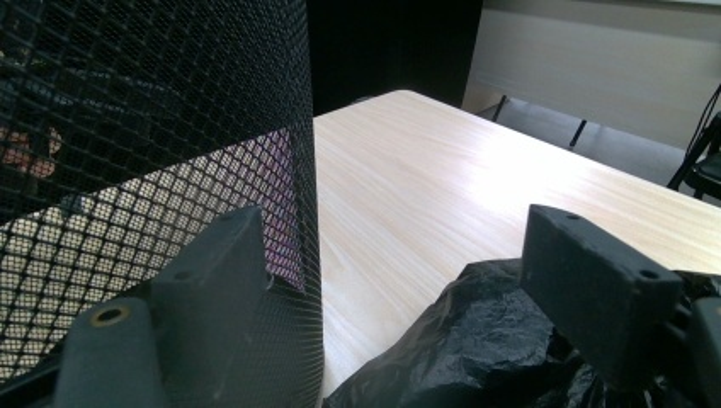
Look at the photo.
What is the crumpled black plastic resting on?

It is resting on the light wood-grain table.

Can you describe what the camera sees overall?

The view shows a light wood-grain tabletop between two dark gripper fingers. Black mesh stands on the left, and crumpled black plastic is at the lower right. Part of a dark chair shows at the right edge in the background.

What's the distance from my viewpoint to pixel x=526, y=21 in metres? Just the number.

1.506

which of pixel x=562, y=296 and pixel x=407, y=172 does the camera see from farther away

pixel x=407, y=172

Let me know whether pixel x=655, y=38 is farther from the camera than 0.5 metres. Answer yes or no.

yes

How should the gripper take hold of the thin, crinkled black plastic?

Pinch a loose fold gently.

Is the bag at x=475, y=349 or pixel x=567, y=131 the nearer one?

bag at x=475, y=349

